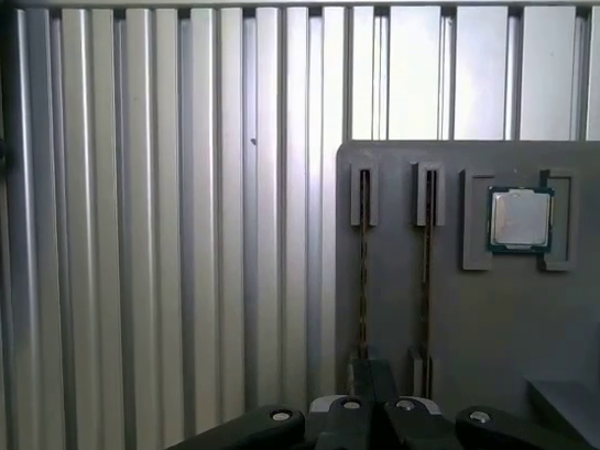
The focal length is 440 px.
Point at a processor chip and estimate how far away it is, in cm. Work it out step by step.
Pixel: (521, 209)
Endpoints: (519, 252), (521, 187)
Size in pixels = √((521 - 519)² + (252 - 187)²) = 65 px
Actual size ≈ 3.7 cm
Distance = focal length × actual size / size in pixels = 440 × 3.7 / 65 = 25.0 cm
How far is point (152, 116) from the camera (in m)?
0.267
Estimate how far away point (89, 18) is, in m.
0.264
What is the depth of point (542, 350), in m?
0.259
